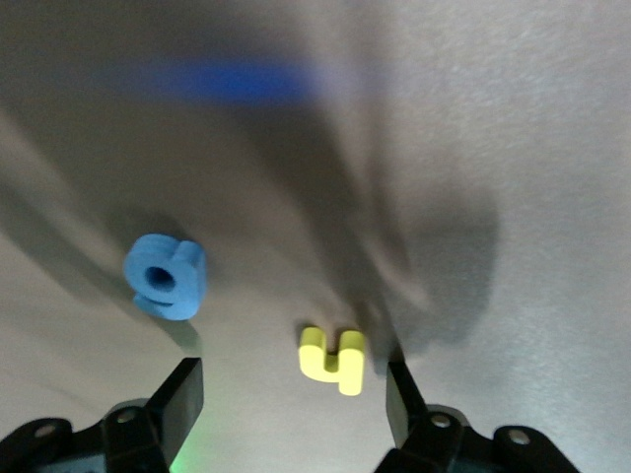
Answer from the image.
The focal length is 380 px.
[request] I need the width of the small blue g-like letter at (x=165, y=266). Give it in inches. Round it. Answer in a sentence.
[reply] The width of the small blue g-like letter at (x=165, y=266) is 1 in.
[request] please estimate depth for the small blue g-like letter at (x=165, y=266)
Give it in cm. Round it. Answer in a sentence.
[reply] The camera is separated from the small blue g-like letter at (x=165, y=266) by 11 cm.
